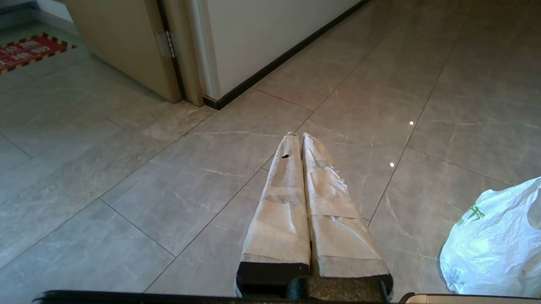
Checking the surface at (382,140) against the surface at (275,90), the farther from the camera turns out to be the surface at (275,90).
Along the camera's viewing axis, the surface at (185,151) is 1.11 m out.
From the lens, the surface at (456,125) is about 1.22 m away.
Seen from the camera, the surface at (211,236) lies at a depth of 0.84 m.
